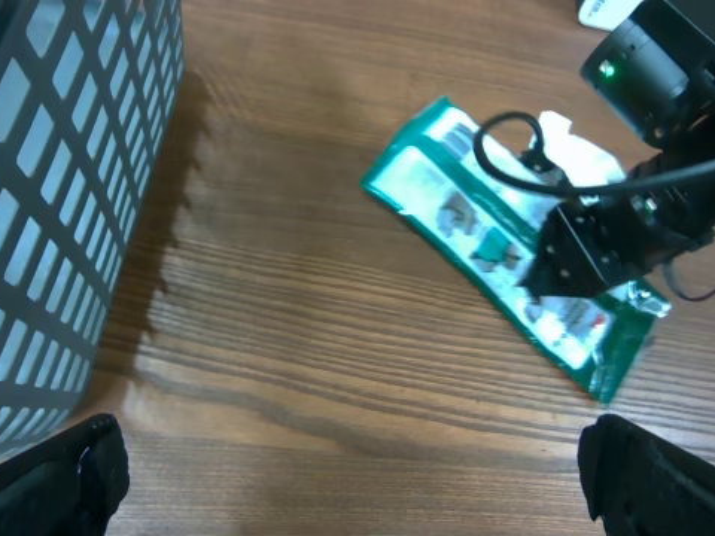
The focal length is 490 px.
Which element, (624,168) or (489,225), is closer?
(489,225)

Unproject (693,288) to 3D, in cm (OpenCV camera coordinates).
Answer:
(32.5, 1.9, 46.1)

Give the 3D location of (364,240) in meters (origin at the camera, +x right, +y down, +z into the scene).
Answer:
(0.006, -0.024, 0.419)

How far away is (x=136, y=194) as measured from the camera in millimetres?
349

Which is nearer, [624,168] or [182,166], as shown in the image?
[182,166]

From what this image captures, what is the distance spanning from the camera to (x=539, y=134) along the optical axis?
370 millimetres

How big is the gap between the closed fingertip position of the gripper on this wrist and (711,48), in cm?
27.5

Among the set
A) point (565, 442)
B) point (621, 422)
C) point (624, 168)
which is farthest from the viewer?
point (624, 168)

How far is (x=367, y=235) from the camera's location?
421 mm

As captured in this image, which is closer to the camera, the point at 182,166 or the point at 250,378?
the point at 250,378

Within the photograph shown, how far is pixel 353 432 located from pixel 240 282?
0.147 m

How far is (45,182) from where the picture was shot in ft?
0.692

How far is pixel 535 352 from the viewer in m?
0.409

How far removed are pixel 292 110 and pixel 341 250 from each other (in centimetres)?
14.7

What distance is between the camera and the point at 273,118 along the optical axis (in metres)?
0.447

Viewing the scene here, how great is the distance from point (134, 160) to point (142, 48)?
72 millimetres

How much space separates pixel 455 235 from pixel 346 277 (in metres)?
0.099

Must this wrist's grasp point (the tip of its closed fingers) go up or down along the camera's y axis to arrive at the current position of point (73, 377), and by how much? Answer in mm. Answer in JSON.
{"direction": "down", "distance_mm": 34}

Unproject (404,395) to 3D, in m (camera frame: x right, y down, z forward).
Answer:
(0.037, 0.100, 0.379)

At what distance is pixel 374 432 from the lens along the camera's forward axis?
365mm

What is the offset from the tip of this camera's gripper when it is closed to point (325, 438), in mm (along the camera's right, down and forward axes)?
(-24, 92, 263)

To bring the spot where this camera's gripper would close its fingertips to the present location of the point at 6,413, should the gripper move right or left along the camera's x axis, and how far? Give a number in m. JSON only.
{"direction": "left", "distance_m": 0.164}

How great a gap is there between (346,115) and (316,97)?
3.4cm

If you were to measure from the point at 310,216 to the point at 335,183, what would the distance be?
41 millimetres

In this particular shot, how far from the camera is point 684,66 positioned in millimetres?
254

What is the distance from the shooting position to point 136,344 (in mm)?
359

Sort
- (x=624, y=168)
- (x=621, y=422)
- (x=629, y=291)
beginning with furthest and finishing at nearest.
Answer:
(x=624, y=168), (x=629, y=291), (x=621, y=422)
